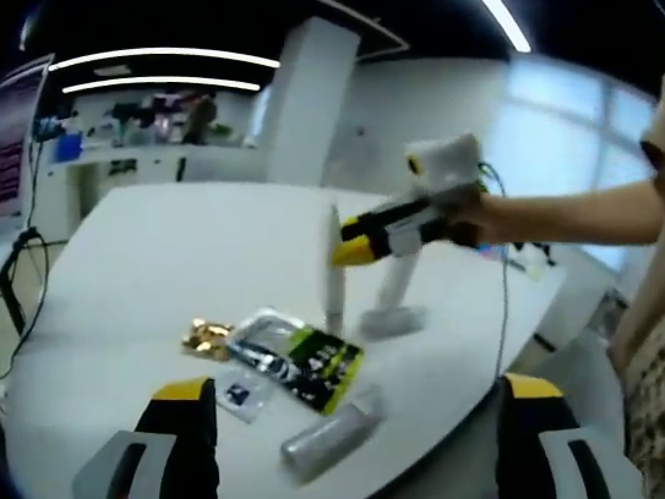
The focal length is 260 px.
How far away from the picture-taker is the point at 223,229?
600 millimetres

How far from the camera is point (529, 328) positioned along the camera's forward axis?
1.490ft

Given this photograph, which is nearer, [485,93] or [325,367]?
[325,367]

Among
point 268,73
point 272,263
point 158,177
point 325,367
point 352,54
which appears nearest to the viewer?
point 325,367

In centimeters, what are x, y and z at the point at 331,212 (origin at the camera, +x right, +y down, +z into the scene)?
(-0.1, -3.8, 26.3)

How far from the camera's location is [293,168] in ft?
9.49

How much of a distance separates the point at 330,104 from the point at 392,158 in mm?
979

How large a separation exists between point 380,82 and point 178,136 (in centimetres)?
340.2

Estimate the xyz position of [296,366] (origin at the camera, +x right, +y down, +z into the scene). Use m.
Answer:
(-0.042, 0.132, 0.274)

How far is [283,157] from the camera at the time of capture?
275.2cm

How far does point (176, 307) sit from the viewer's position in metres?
0.32

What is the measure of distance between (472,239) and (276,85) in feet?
10.21

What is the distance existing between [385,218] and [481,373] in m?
0.27

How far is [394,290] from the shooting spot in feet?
1.31

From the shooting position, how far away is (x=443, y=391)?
275mm

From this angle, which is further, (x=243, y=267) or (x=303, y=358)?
(x=243, y=267)

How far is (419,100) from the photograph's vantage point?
2.52 m

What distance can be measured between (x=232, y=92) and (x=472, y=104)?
460.0 centimetres

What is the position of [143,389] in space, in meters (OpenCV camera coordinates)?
(-0.201, 0.139, 0.187)

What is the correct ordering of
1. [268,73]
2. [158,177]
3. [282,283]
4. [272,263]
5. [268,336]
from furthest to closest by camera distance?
[268,73], [158,177], [272,263], [282,283], [268,336]

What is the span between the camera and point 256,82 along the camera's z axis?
4.52m

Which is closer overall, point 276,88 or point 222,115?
point 276,88

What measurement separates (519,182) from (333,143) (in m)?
2.58
